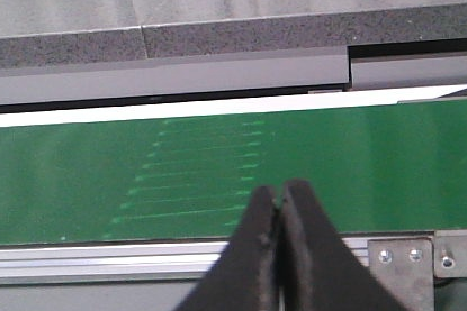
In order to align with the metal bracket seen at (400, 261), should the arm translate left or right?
right

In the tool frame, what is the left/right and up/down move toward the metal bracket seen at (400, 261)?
right: 62 millimeters, down: 127 millimeters

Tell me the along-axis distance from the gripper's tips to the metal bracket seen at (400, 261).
146 millimeters

